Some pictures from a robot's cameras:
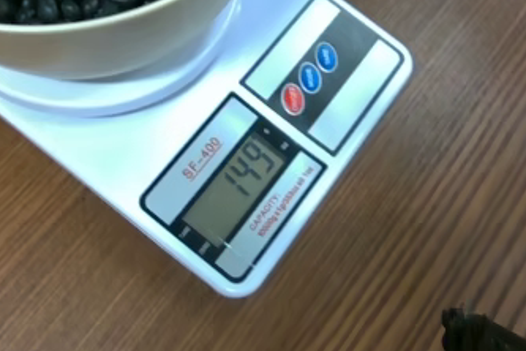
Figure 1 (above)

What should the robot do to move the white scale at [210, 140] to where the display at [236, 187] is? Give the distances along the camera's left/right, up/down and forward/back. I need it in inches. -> Right: 0.4 inches, then down: 0.8 inches, then back: 0.2 inches.
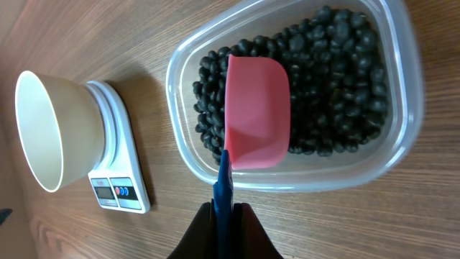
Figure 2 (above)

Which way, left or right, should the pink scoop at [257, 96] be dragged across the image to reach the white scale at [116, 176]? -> Left.
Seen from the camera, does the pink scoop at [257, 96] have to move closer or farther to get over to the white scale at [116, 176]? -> Farther.
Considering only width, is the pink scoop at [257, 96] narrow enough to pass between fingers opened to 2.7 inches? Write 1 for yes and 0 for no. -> 1
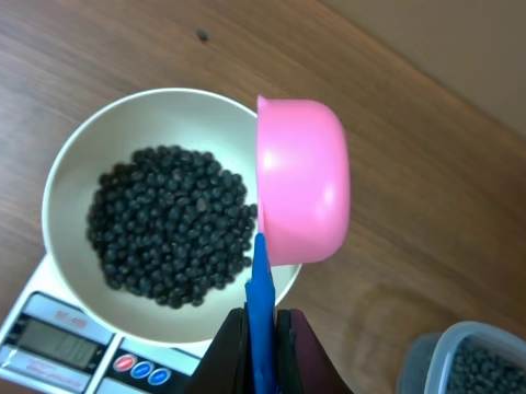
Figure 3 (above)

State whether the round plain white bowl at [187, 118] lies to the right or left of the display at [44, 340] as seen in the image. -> Right.
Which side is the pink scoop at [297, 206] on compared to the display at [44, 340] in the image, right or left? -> Right.
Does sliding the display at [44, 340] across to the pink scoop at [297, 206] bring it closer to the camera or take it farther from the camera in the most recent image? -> Closer.
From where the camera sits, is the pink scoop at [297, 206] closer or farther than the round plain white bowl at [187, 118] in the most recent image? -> Closer.
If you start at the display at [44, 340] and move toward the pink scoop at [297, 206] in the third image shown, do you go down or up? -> Up.
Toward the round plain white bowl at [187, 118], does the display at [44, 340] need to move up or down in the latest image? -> Up.
